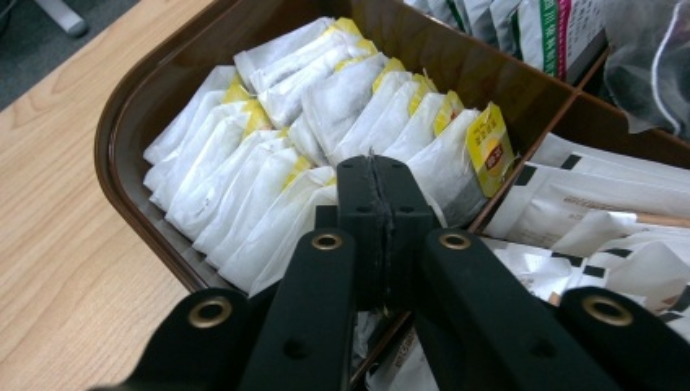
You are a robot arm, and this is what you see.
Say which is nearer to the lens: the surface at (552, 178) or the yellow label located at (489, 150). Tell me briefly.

The surface at (552, 178) is the nearer one.

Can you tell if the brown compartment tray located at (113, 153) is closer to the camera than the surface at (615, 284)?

Nope

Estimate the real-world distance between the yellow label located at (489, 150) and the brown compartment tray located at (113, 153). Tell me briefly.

About 5.4 in.

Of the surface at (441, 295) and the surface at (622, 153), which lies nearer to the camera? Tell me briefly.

The surface at (441, 295).

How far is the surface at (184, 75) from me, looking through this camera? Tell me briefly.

Looks like 5.6 in.

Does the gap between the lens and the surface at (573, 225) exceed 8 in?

Nope

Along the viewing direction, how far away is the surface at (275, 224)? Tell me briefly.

Depth: 5.2 in.

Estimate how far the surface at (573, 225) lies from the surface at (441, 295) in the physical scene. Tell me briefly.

Approximately 2.7 in.

